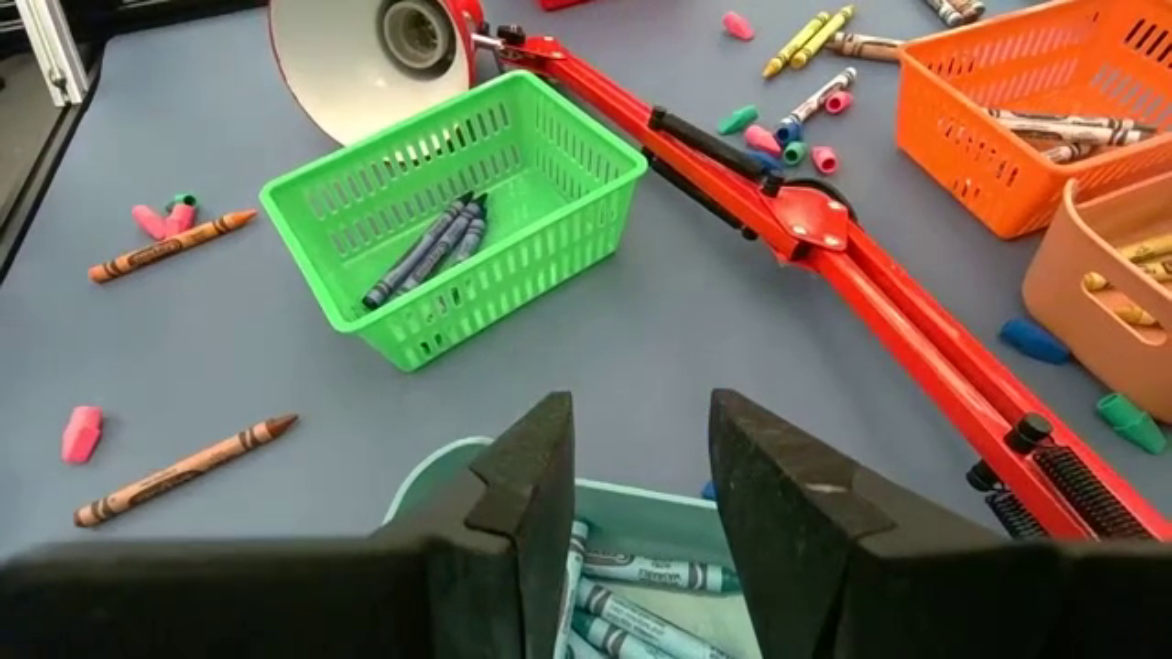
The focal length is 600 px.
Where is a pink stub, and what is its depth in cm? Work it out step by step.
Position in the image: (83, 431)
Opposite edges: (82, 407), (82, 462)
Size in pixels = 462 - 407 = 55 px
Real size ≈ 2.5 cm
Depth = focal length * real size / size in pixels = 600 * 2.5 / 55 = 27.3 cm
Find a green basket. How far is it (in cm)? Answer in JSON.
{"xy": [506, 143], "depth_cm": 33.9}
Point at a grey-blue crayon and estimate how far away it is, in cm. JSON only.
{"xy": [396, 275], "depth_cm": 30.3}
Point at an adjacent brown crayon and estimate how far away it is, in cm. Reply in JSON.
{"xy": [270, 429], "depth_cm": 26.0}
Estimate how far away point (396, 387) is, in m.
0.275
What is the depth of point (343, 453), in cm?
25.7
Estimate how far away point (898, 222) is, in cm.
31.1
